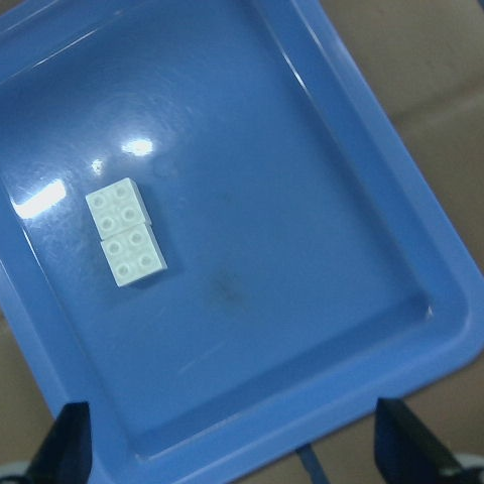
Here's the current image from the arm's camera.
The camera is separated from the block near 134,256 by 29.8 cm.
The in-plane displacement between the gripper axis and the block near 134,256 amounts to 5.2 cm left and 3.6 cm up.
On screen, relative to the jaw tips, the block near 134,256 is higher.
